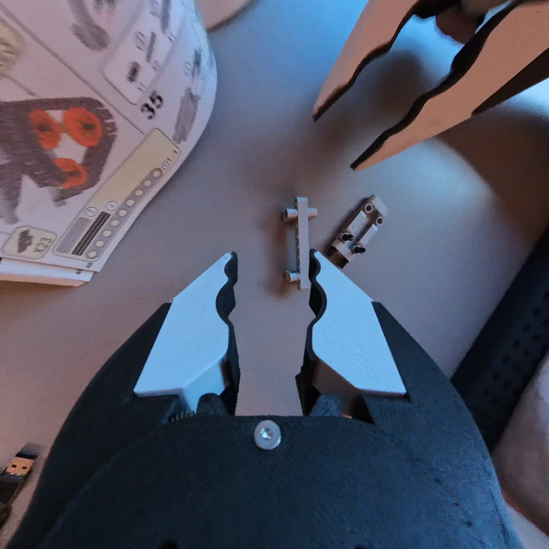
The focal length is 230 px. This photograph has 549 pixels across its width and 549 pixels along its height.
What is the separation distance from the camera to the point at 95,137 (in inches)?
4.12

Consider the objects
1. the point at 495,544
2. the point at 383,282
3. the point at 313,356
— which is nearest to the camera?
the point at 495,544

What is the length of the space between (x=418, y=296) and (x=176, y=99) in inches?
10.04

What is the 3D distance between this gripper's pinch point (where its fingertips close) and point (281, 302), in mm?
58

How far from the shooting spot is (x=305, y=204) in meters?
0.170

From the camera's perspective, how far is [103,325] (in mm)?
162

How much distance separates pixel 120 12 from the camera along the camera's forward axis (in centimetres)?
8.4

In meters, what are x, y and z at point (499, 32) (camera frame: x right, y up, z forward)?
(0.105, 0.113, 0.107)

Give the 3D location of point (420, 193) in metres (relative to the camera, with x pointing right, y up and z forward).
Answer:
(0.135, 0.075, 0.213)

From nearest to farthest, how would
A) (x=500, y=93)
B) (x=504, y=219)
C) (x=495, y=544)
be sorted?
(x=495, y=544) → (x=500, y=93) → (x=504, y=219)

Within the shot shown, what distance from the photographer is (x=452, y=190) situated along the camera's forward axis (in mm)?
222

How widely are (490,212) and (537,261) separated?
0.090m

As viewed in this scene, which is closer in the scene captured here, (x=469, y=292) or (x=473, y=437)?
(x=473, y=437)

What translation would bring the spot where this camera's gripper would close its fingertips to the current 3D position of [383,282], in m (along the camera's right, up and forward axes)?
(0.104, -0.022, 0.067)

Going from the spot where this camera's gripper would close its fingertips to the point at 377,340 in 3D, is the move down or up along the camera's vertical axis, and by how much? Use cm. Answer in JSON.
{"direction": "down", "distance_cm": 3.6}

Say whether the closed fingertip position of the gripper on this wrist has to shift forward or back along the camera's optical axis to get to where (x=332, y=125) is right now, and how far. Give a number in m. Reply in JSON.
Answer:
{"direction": "forward", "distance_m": 0.028}

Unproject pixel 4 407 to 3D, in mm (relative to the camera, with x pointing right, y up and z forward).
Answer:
(-181, -89, 154)

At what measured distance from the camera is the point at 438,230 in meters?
0.226

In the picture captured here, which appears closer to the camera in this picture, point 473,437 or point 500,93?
point 473,437

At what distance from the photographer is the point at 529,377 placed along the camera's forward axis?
272 millimetres

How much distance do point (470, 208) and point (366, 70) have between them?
16.5 centimetres

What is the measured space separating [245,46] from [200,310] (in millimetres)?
181

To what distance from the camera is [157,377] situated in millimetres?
66

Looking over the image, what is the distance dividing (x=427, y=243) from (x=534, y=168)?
15.2cm

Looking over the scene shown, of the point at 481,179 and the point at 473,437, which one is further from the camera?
the point at 481,179

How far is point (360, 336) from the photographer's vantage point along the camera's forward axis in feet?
0.255

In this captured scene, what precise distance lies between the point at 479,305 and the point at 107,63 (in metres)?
0.362
